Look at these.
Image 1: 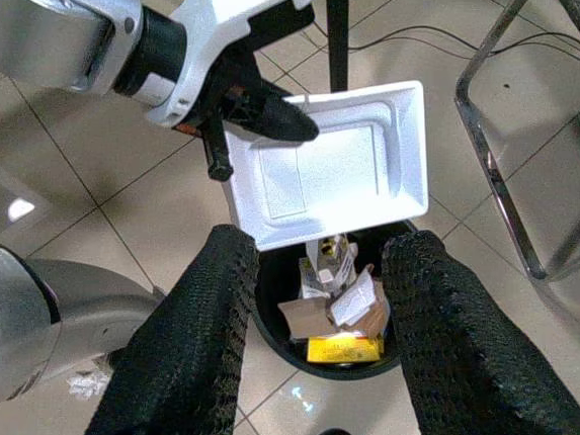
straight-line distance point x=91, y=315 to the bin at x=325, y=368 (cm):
30
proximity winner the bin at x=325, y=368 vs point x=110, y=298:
point x=110, y=298
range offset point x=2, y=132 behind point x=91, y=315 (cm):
68
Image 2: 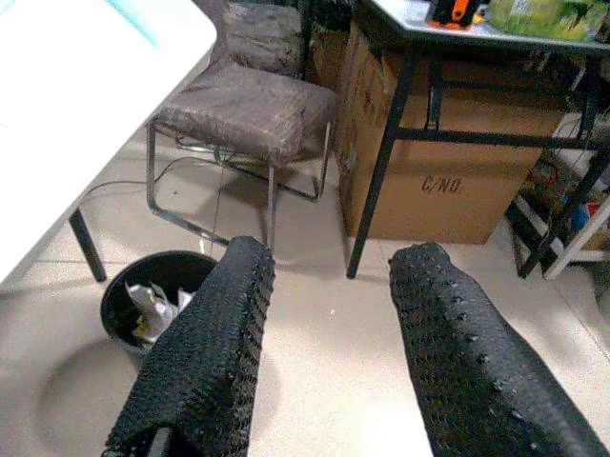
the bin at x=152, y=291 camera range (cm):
77
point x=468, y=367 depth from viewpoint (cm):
6
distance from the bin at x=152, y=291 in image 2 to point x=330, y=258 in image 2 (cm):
54
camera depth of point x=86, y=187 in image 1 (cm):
90
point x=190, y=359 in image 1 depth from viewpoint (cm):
6
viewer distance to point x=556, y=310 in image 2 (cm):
109
